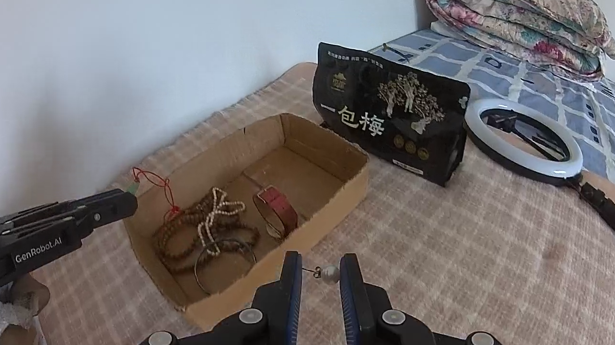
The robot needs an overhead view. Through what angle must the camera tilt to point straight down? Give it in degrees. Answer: around 48 deg
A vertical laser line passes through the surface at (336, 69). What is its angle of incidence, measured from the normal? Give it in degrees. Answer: around 76 deg
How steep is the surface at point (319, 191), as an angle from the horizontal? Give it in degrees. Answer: around 1 deg
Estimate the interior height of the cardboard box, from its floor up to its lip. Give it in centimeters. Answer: around 6 centimetres
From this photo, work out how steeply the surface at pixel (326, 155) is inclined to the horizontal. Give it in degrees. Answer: around 81 deg
